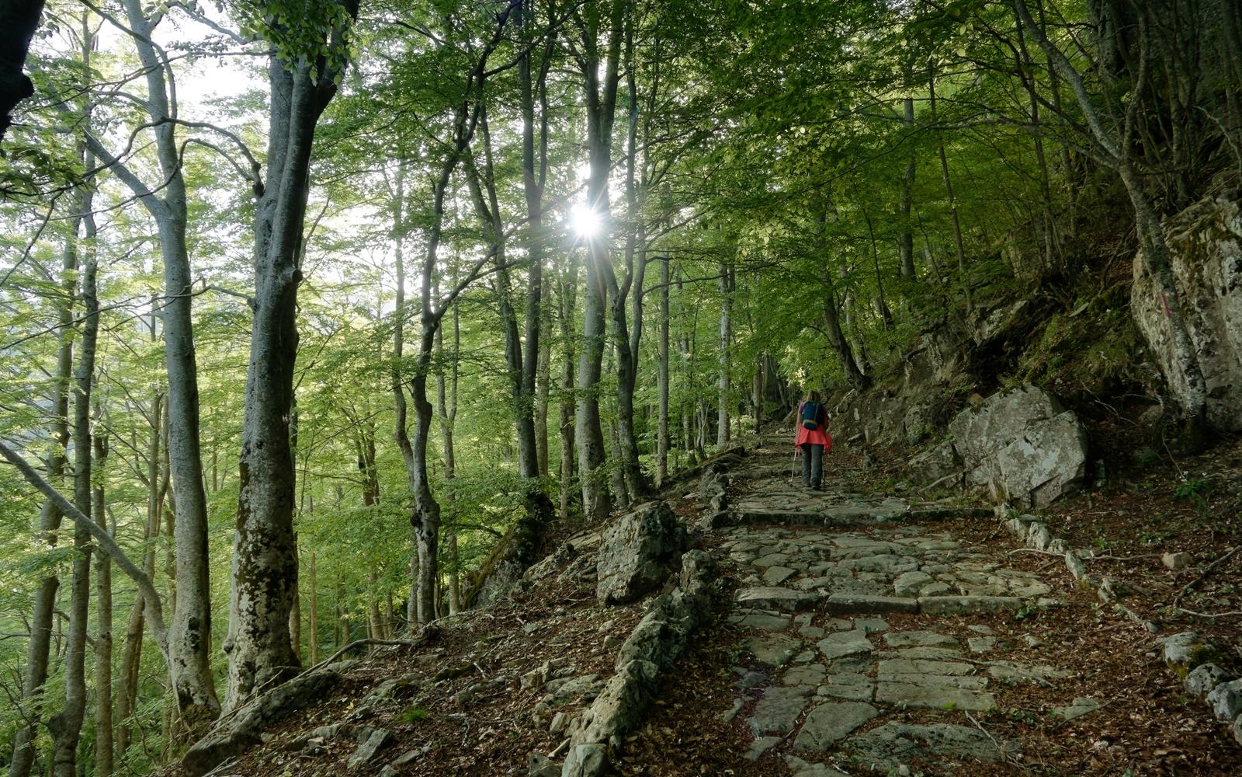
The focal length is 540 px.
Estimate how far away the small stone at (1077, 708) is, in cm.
312.7
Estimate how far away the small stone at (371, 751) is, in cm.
366.4
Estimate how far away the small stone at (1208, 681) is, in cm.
292.2
